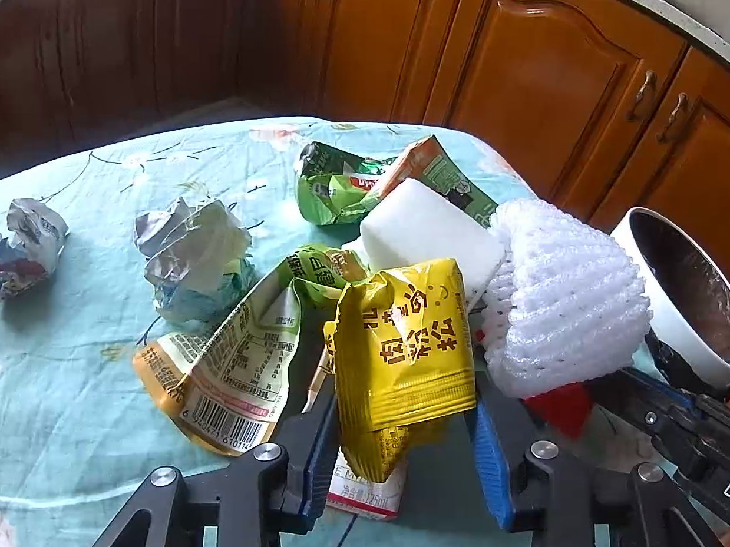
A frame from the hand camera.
To bring the camera into contact with one of the green packet at (x=336, y=188) or the flattened pouch, which needs more travel?
Options: the green packet | the flattened pouch
the green packet

The flattened pouch should sit in the middle of the final image. Adding canvas is not allowed, only trimming: which side, left or right?
Options: left | right
right

If the yellow packet at (x=406, y=347) and the flattened pouch were both pushed rightward across the camera's view, which of the yellow packet at (x=406, y=347) or the flattened pouch would be in the lead?
Options: the yellow packet | the flattened pouch
the yellow packet

Taking the top-left corner as the origin, which would have the maximum y pixel coordinate, the green packet at (x=336, y=188) or the flattened pouch?
Options: the flattened pouch | the green packet
the flattened pouch

With equal real widths, which would appear narrower in the image: the green packet at (x=336, y=188) or the yellow packet at (x=406, y=347)?
Options: the yellow packet | the green packet
the green packet

